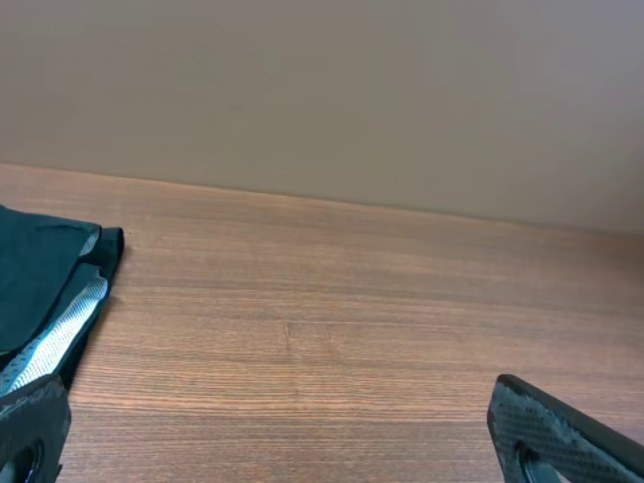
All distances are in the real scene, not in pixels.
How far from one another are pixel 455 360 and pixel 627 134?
506 millimetres

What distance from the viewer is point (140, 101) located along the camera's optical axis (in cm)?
52.1

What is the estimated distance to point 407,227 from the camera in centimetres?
61.9

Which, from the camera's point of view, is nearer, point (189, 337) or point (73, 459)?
point (73, 459)

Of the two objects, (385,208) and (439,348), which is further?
(385,208)

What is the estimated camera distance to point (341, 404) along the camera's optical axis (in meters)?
0.320

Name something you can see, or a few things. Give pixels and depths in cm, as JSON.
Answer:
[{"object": "plain wall", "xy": [391, 94], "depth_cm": 57.7}]

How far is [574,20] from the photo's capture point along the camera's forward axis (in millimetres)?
571

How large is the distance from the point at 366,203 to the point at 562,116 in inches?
11.69

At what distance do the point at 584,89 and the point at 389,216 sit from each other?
0.313 m

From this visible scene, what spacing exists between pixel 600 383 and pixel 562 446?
0.409 m

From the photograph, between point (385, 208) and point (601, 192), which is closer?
point (385, 208)

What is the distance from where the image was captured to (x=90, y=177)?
0.542m

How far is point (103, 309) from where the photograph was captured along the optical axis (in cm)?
34.5

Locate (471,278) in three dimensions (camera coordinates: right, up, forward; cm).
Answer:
(17.5, -4.4, 53.1)

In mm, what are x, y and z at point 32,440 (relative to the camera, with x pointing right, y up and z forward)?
(-55, -38, 77)

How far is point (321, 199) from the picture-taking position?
2.096ft

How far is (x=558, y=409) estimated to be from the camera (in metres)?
0.078
